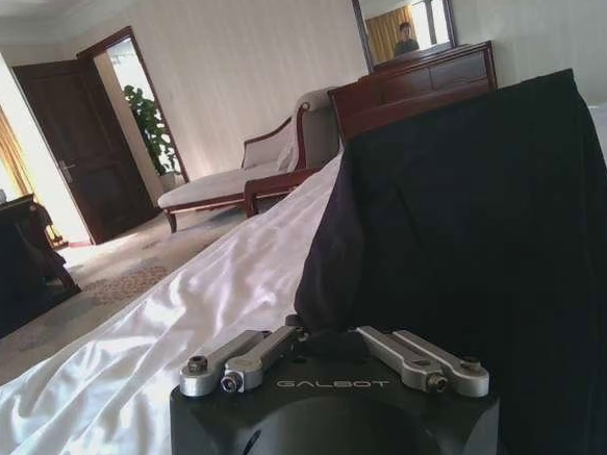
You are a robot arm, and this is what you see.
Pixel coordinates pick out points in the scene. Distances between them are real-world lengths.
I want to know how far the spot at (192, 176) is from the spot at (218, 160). Around 45 centimeters.
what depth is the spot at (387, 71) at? Around 293 centimeters.
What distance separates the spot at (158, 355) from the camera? Around 53 centimeters.
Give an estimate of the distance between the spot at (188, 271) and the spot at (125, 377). Around 34 centimeters.
